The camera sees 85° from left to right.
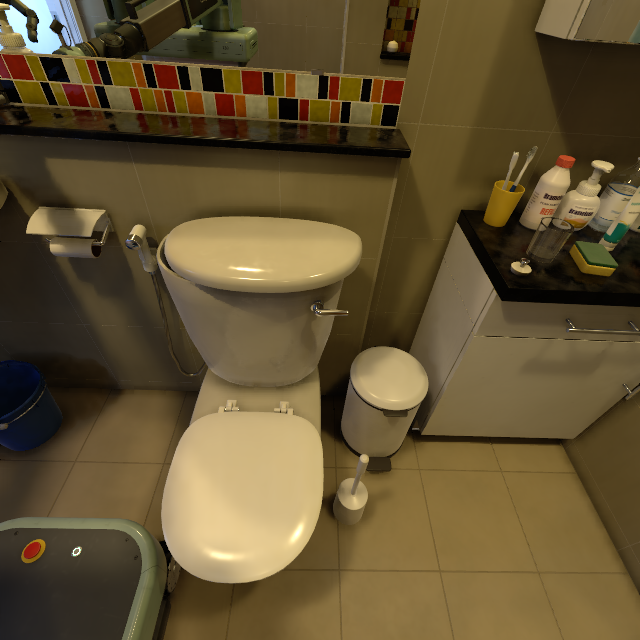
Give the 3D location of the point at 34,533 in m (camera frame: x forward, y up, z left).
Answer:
(0.843, -0.516, 0.690)

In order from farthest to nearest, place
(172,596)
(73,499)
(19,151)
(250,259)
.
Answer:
(73,499) → (172,596) → (19,151) → (250,259)

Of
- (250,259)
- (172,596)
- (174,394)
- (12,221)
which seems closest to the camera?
(250,259)

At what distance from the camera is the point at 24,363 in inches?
48.40

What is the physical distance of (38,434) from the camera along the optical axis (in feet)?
3.998

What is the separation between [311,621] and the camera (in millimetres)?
955

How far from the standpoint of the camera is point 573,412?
1171 millimetres

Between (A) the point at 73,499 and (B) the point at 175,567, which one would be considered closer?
(B) the point at 175,567

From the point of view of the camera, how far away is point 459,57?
76.6 cm

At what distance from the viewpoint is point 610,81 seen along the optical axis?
0.797 m

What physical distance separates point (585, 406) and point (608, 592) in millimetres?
538

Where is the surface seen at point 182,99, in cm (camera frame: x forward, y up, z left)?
(82.1, 51.8, 32.3)

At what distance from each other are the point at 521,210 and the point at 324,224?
60.8 cm

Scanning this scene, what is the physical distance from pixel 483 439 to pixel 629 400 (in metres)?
0.480

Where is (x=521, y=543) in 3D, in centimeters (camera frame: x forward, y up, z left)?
(111.9, -71.6, -64.5)

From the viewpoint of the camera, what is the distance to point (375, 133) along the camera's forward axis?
82.5cm

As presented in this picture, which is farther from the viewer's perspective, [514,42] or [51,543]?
[51,543]

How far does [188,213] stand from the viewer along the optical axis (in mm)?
892

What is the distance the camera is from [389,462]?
48.74 inches

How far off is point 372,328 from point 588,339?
671 mm

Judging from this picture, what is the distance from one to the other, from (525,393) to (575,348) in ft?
0.720

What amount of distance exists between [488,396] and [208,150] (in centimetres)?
105.0

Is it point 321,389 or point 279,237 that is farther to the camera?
point 321,389
